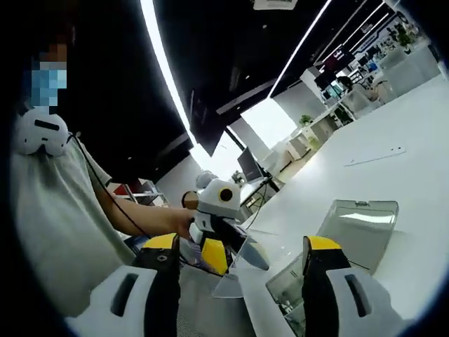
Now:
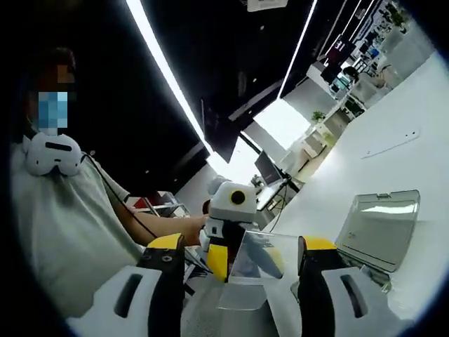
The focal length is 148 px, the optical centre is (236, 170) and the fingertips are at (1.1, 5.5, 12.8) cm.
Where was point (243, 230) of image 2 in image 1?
[229, 226]
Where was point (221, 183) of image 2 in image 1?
[211, 180]
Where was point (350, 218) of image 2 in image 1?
[327, 222]
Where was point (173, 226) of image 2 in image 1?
[152, 214]
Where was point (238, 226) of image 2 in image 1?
[223, 221]
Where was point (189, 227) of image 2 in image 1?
[170, 217]
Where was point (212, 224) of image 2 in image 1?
[202, 218]
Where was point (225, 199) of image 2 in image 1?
[214, 195]
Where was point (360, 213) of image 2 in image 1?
[337, 218]
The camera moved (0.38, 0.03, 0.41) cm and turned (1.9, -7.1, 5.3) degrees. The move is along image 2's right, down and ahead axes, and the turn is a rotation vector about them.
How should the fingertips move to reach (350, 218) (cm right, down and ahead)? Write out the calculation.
Match in image 1: (327, 222)
Lens distortion: too large to triangulate
Estimated depth ≈ 22.5 cm
Right of the camera ≈ 23.4 cm
Down from the camera ≈ 9.8 cm
Offset = (right, down, depth) - fingertips = (23.4, 9.8, 22.5) - (1.1, 5.5, 12.8) = (22.3, 4.3, 9.7) cm
Between the fingers? no
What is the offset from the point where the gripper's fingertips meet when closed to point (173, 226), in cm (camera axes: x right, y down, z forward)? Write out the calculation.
Match in image 1: (152, 214)
Lens distortion: too large to triangulate
Estimated depth ≈ 31.7 cm
Right of the camera ≈ -15.1 cm
Down from the camera ≈ 13.4 cm
Offset = (right, down, depth) - fingertips = (-15.1, 13.4, 31.7) - (1.1, 5.5, 12.8) = (-16.2, 7.9, 18.9) cm
Between the fingers? no
